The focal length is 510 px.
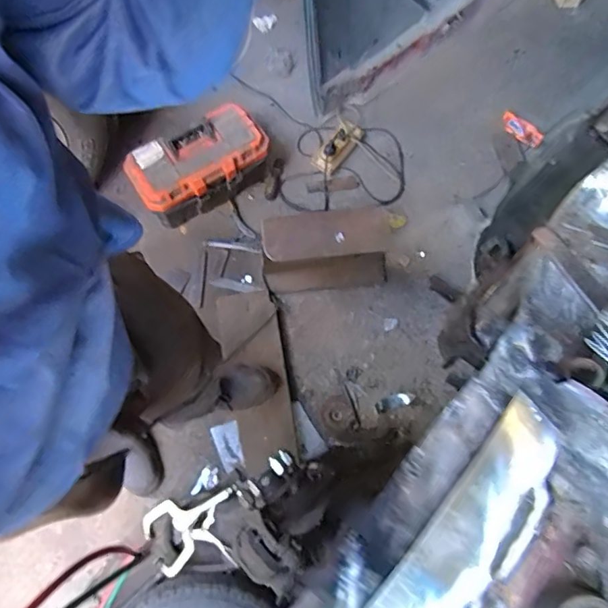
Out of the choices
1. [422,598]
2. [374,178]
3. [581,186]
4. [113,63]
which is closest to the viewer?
[113,63]

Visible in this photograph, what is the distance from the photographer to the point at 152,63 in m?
0.31

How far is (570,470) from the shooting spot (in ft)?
1.44

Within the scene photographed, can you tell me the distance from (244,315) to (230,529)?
554mm

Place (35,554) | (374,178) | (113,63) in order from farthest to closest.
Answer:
(374,178) > (35,554) > (113,63)

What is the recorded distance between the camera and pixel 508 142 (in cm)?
171.6

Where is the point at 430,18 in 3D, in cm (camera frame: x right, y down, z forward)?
(43.2, -97.7, 170.2)

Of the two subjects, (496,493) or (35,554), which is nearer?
(496,493)

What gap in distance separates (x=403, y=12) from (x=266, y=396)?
127.4 cm

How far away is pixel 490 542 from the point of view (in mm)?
391

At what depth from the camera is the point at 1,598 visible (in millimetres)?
1313

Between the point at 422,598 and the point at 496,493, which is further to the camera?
the point at 496,493

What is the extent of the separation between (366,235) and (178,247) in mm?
596

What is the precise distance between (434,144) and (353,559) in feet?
5.18

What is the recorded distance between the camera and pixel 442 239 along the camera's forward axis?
1608 millimetres

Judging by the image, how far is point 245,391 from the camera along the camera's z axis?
130.5 cm

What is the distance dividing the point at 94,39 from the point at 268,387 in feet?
3.60

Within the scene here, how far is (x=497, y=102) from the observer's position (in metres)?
1.76

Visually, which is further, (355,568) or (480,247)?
(480,247)

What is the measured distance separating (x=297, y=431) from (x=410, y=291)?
1.722 ft

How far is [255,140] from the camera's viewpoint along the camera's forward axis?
143.8 centimetres

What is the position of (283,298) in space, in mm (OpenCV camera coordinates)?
(-60, -18, 1498)

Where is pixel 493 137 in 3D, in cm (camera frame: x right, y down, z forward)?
(64.6, -56.9, 173.4)
